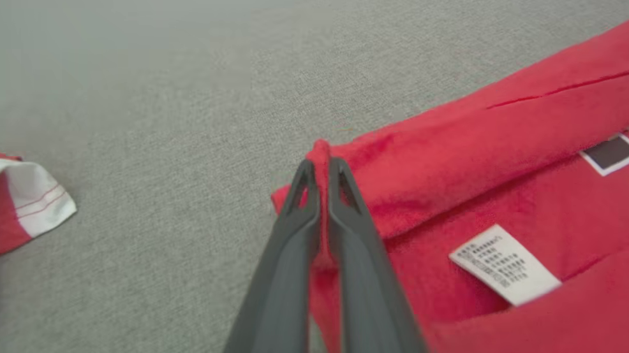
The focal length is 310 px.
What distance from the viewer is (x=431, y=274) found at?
4.74 inches

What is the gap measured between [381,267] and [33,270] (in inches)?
6.85

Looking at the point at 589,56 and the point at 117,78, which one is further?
the point at 117,78

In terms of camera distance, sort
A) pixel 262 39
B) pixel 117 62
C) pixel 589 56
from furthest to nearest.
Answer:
pixel 117 62 > pixel 262 39 > pixel 589 56

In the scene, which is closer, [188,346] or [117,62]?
[188,346]

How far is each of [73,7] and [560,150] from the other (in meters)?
0.640

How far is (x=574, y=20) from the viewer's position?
19.9 centimetres

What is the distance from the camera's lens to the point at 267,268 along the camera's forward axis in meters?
0.068

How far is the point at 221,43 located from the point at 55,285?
0.204 metres

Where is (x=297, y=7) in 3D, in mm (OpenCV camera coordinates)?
(-16, -158, 280)

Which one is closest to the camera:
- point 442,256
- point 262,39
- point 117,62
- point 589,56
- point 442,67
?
point 442,256

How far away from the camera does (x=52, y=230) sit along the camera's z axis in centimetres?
16.7

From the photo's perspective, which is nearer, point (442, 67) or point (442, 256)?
point (442, 256)

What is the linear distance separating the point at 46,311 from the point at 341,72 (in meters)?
0.196

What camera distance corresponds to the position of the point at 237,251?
0.143 metres

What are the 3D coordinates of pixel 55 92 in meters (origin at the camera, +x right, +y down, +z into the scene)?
(-0.230, -0.075, 0.277)

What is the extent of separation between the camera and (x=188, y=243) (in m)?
0.149

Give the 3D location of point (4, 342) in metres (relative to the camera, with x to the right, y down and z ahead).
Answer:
(-0.131, 0.071, 0.137)

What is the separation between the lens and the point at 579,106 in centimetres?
13.4

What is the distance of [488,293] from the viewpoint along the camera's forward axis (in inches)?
4.52

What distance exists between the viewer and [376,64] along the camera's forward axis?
0.666 ft

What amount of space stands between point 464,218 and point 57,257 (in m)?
0.190

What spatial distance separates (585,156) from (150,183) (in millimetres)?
221
